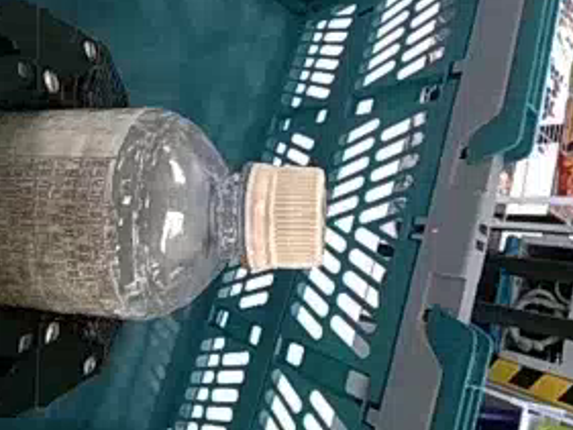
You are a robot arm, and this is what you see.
(1) I'd like the distance from the camera to the spot at (400, 286). Use millimeters. Return JSON.
Solution: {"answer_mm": 231}
(2) Does the camera see the spot at (70, 96) from a shorter distance than the bottle at (170, 217)? Return JSON.
Solution: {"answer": false}
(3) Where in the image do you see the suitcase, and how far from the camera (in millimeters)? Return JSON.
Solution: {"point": null, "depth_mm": null}
(4) Is a beige cap visible? Return JSON.
Solution: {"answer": true}
